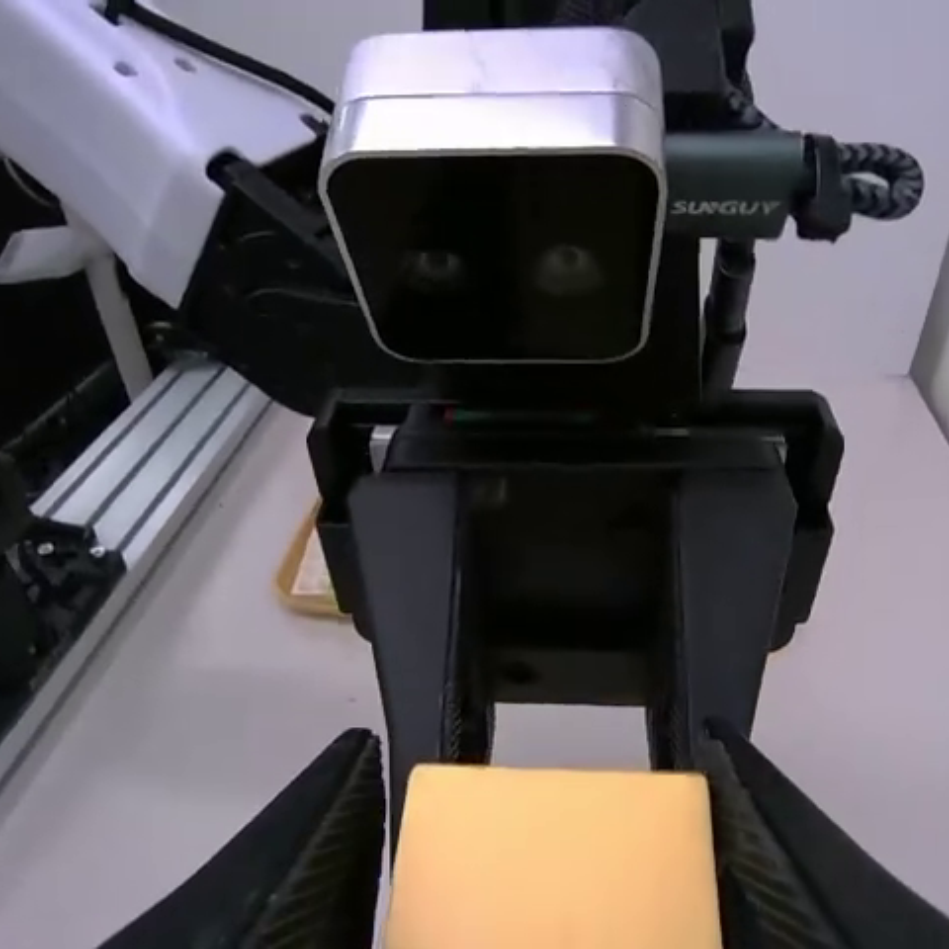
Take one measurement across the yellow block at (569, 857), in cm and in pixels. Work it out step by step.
Physical size ≈ 3.2 cm
Endpoints: (398, 857), (712, 857)
Size in the image = 712 − 398 = 314 px
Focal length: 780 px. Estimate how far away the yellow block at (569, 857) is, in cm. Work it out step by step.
Depth = focal length × physical size / size in the image = 780 × 3.2 / 314 = 7.9 cm
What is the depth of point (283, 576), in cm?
59.2
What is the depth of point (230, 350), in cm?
23.2
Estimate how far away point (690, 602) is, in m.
0.120
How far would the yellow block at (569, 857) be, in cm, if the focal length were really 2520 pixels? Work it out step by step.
Depth = focal length × physical size / size in the image = 2520 × 3.2 / 314 = 25.7 cm
